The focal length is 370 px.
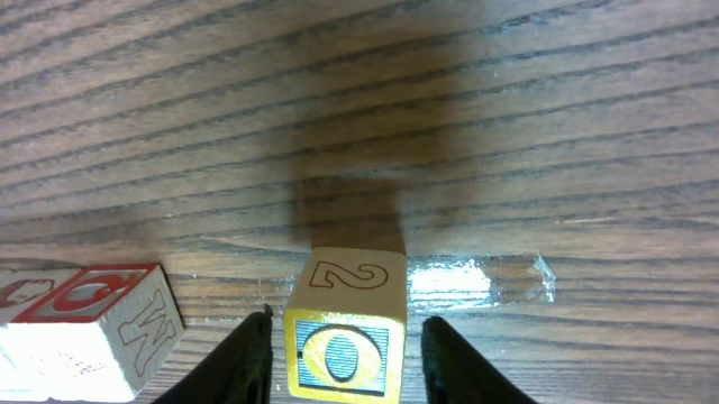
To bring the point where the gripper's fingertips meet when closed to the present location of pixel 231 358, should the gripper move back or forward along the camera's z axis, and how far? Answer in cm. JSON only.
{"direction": "back", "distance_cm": 2.7}

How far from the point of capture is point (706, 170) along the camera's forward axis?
0.092 m

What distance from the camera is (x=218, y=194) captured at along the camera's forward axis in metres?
0.111

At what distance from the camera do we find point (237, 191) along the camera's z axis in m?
0.110

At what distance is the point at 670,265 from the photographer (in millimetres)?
103

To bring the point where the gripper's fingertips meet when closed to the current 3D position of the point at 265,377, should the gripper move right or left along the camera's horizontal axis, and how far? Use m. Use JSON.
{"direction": "left", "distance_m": 0.021}

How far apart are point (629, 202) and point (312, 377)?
0.096 metres

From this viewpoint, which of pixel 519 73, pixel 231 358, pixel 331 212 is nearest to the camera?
pixel 231 358

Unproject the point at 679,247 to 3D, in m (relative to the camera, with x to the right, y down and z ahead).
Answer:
(0.090, 0.013, 0.101)

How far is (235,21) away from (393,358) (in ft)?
0.304

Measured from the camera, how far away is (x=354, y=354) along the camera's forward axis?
9.0 centimetres

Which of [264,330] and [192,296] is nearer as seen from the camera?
[264,330]

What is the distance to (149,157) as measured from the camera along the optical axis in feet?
0.359

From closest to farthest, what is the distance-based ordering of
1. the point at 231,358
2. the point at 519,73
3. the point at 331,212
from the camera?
the point at 231,358
the point at 519,73
the point at 331,212

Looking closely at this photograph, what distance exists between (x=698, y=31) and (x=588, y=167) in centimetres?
3.6

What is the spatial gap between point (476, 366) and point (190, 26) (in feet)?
0.336

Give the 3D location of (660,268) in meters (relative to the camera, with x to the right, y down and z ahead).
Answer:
(0.088, 0.020, 0.104)

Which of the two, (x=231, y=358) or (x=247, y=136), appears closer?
(x=231, y=358)

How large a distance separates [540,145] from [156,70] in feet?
0.343

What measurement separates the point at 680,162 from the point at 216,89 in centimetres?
12.2

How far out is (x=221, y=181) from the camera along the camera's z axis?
110mm

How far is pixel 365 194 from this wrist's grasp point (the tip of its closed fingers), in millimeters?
38

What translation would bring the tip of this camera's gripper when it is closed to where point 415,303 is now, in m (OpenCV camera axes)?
(0.019, -0.001, 0.024)

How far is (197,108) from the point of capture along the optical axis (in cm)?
10.2

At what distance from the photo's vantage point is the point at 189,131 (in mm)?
105

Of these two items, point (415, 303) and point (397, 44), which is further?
point (415, 303)

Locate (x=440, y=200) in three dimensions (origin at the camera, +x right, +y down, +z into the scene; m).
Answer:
(0.024, 0.000, 0.104)
